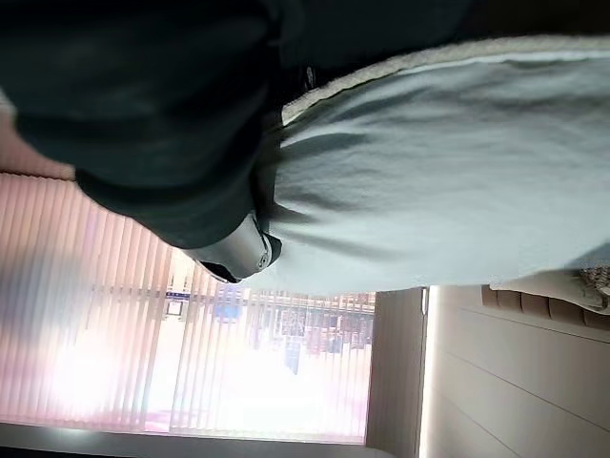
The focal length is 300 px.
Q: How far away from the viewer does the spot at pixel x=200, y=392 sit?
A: Approx. 6.6 ft.
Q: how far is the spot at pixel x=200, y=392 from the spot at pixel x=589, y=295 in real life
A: Approx. 6.8 ft.
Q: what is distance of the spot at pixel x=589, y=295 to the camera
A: Approx. 3.4 ft.
